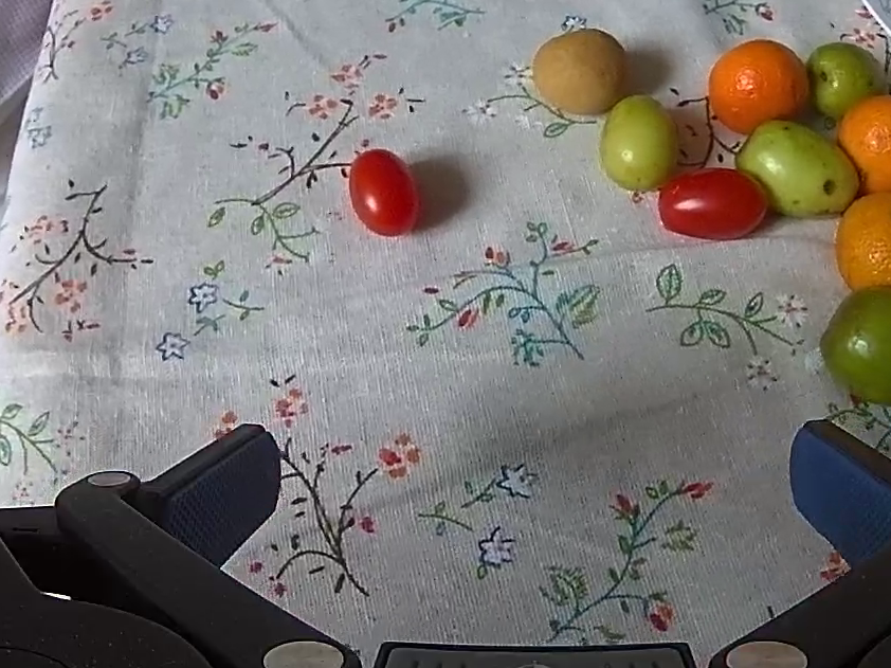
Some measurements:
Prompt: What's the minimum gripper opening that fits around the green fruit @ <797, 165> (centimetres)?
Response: 3.5 centimetres wide.

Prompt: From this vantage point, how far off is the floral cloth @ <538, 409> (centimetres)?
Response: 19.9 centimetres, roughly.

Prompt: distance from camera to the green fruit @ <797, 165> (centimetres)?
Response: About 21.8 centimetres from the camera.

